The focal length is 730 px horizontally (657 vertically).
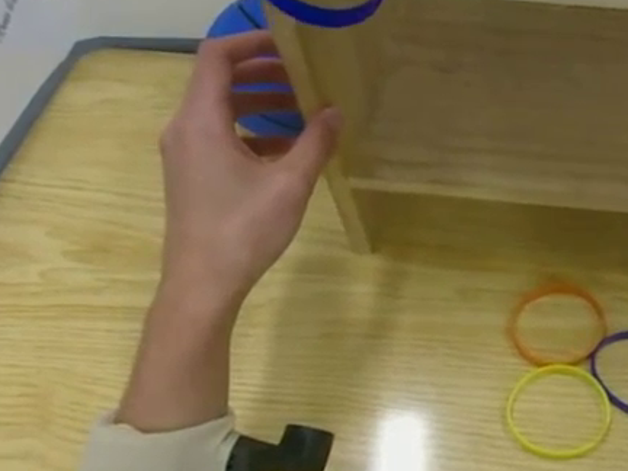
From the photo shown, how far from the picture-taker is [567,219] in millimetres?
534

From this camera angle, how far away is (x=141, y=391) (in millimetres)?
366

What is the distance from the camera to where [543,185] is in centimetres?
43.4

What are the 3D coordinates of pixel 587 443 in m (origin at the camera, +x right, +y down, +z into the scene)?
(0.169, 0.148, 0.436)

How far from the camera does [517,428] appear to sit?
0.452 meters

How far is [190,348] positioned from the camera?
358 millimetres

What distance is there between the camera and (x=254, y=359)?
526 mm

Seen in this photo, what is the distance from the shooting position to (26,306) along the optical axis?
59.0 cm

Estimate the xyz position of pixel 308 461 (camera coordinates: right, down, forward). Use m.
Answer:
(-0.001, 0.130, 0.395)

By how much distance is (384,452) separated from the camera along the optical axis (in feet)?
1.524

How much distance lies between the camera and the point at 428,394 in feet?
1.568
